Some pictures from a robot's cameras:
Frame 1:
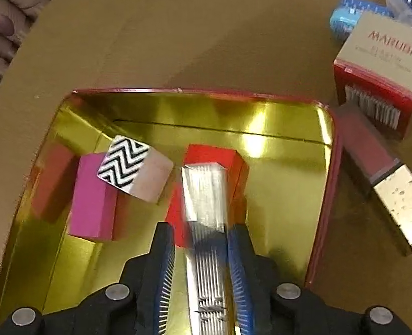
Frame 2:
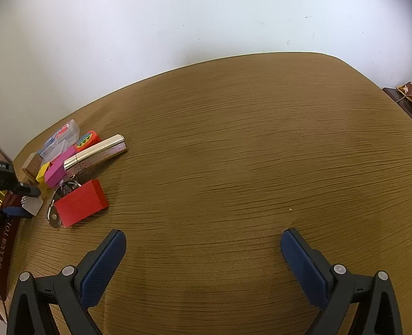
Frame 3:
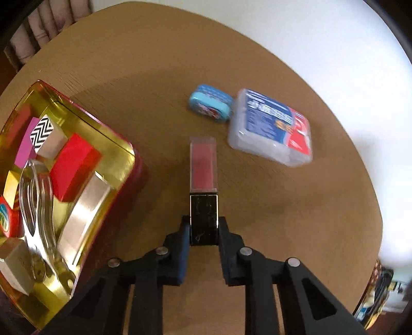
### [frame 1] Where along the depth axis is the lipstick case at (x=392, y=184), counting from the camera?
around 0.121 meters

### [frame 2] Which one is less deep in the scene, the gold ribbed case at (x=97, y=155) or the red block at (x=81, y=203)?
the red block

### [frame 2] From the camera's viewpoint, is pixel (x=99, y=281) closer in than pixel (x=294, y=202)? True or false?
true

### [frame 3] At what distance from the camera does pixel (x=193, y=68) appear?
around 0.174 meters

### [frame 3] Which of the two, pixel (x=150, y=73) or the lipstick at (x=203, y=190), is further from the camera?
pixel (x=150, y=73)

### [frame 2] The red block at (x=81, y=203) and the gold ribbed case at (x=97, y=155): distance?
around 0.062 meters

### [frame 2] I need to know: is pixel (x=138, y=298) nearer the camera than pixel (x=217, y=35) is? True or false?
true

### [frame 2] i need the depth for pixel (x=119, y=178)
around 0.177 meters

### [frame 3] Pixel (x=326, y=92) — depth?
around 0.213 meters

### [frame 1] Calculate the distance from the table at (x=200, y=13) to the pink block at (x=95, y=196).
around 0.171 meters

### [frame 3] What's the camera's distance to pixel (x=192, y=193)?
around 0.116 meters

